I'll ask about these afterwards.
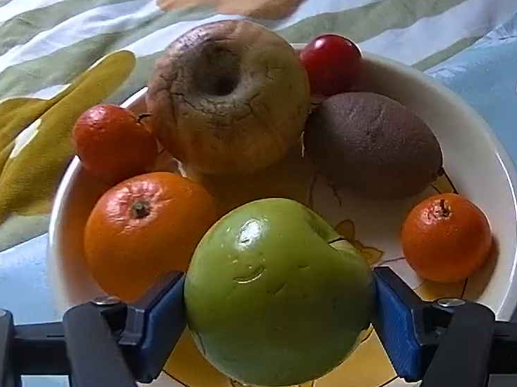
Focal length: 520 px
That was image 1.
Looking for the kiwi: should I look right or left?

Right

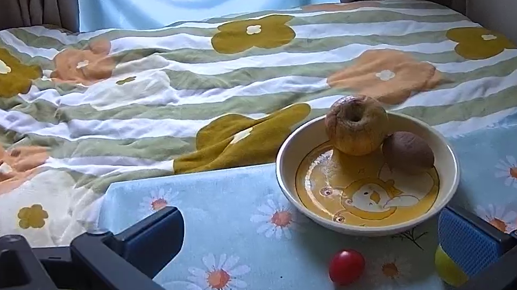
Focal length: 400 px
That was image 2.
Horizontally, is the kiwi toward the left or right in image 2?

Right

